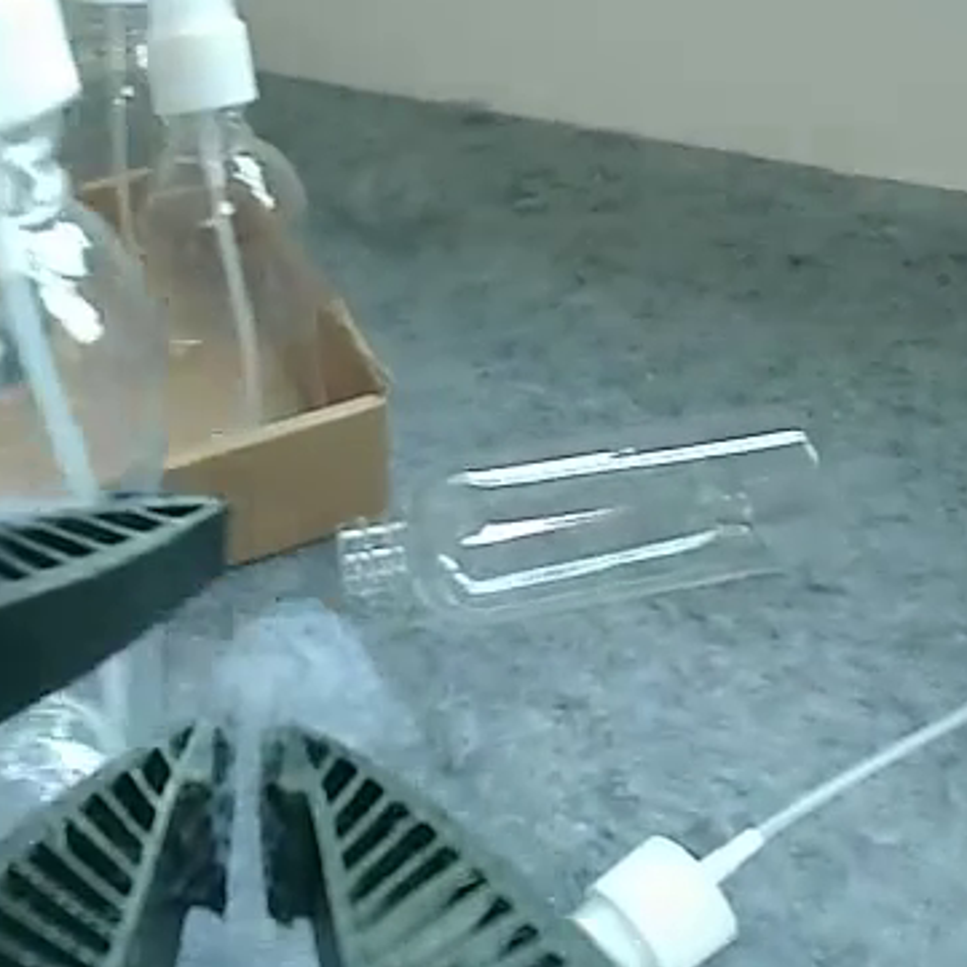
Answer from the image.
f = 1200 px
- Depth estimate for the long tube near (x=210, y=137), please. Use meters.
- Approximately 0.268 m
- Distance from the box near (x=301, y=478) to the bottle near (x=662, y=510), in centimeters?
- Approximately 9.7 cm
